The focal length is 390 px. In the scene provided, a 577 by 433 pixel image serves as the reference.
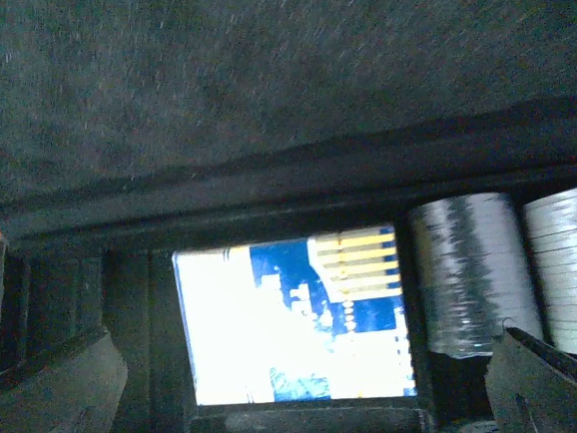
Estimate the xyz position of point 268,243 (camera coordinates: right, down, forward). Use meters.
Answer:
(-0.009, 0.012, 0.166)

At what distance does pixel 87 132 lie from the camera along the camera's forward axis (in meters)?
0.154

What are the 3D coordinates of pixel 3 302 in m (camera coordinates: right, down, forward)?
(-0.139, 0.042, 0.194)

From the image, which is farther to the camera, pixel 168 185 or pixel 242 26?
pixel 168 185

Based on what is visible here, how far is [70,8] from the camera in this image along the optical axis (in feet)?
0.363

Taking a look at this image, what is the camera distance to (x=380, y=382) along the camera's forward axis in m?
0.149

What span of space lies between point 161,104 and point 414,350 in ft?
0.438

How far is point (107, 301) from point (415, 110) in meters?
0.166

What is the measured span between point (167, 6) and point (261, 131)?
56 mm

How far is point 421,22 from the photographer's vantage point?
115 mm

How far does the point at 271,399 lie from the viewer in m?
0.157

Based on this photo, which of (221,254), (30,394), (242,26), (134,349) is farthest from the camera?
(134,349)

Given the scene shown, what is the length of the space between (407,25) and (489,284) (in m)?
0.090

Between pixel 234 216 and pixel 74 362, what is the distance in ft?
0.319

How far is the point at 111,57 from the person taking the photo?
0.410ft

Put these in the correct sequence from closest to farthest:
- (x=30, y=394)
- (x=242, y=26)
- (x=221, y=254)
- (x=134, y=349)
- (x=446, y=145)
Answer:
1. (x=30, y=394)
2. (x=242, y=26)
3. (x=446, y=145)
4. (x=221, y=254)
5. (x=134, y=349)

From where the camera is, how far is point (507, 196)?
14.1 centimetres

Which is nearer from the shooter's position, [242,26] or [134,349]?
[242,26]

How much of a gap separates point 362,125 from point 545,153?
68mm

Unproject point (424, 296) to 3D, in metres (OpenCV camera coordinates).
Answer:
(0.052, 0.030, 0.147)

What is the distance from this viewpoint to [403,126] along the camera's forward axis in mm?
151

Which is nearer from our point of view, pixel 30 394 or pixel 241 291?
pixel 30 394

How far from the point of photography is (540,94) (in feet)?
0.448
